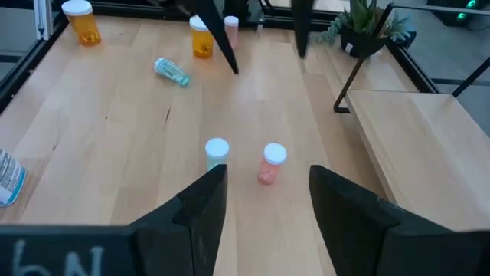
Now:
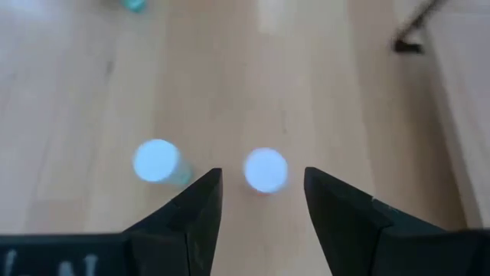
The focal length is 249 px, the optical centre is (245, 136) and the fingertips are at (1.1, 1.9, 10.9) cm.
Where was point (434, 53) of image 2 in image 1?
[354, 111]
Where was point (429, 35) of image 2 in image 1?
[350, 101]
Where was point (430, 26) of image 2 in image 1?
[349, 97]
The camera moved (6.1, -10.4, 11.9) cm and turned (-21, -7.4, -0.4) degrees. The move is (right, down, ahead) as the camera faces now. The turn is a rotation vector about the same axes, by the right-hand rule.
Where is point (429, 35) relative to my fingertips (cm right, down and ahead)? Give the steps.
Match in image 1: (350, 101)
Lens distortion: small
With the camera's turn undone = (350, 101) rotated by (21, 7.4, 0.4) degrees = (409, -8)
Shift in y = -8 − 35 = -43 px
Pixels from centre = -8 − 136 = -144 px
Depth = (focal length × move down − pixels from centre × move ahead) ÷ shift = (249 × (-10.4) − (-144) × 11.9) ÷ (-43) = (-2589.6 − (-1713.6)) ÷ (-43) = -876 ÷ (-43) = 20.4 cm
Right of the camera ≈ 15.3 cm
Down from the camera ≈ -8.4 cm
Offset = (right, down, depth) − fingertips = (15.3, -8.4, 20.4) − (1.1, 1.9, 10.9) = (14.2, -10.3, 9.5) cm
Between the fingers? no
